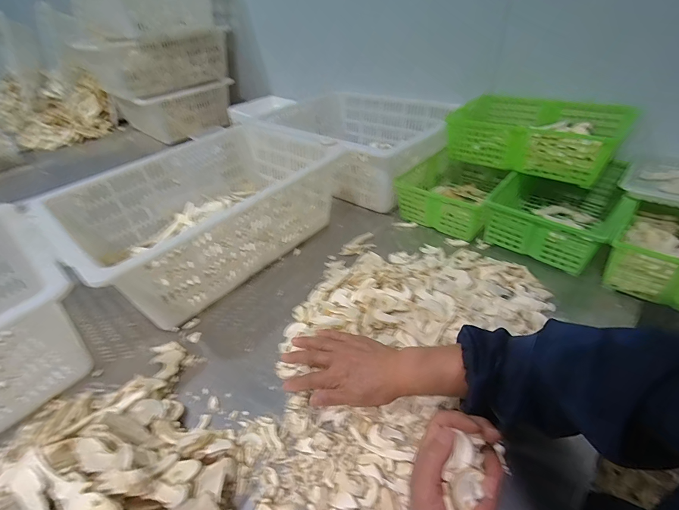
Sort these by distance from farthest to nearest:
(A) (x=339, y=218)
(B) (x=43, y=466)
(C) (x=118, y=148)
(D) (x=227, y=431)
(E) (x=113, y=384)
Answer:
(C) (x=118, y=148), (A) (x=339, y=218), (E) (x=113, y=384), (D) (x=227, y=431), (B) (x=43, y=466)

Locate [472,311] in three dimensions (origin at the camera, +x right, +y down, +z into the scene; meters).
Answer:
(0.221, 0.093, 0.554)

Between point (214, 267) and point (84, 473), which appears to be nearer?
point (84, 473)

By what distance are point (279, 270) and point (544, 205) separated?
65.7 centimetres

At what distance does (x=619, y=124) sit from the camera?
74.1 cm

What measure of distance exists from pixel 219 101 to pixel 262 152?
0.78 m

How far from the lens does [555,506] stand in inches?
14.40

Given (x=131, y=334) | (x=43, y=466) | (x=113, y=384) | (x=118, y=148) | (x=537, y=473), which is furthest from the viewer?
(x=118, y=148)

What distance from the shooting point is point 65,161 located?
1.38 m

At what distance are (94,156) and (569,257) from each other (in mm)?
1706

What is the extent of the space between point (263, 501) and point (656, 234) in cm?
82.6

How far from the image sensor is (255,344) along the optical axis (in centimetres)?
58.3

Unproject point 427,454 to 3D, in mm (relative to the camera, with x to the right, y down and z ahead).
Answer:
(82, 187, 313)

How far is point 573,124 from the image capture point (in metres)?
0.79

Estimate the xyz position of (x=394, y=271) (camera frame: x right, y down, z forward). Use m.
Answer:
(0.110, 0.033, 0.668)

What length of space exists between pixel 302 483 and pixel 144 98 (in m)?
1.50

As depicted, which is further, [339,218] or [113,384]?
[339,218]

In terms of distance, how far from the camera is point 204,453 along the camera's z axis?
1.383 feet

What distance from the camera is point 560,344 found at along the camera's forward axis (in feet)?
1.15

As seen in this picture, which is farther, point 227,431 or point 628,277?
point 628,277

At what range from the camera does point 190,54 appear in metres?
1.43

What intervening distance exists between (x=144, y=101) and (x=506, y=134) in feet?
4.37

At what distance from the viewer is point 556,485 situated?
381 mm
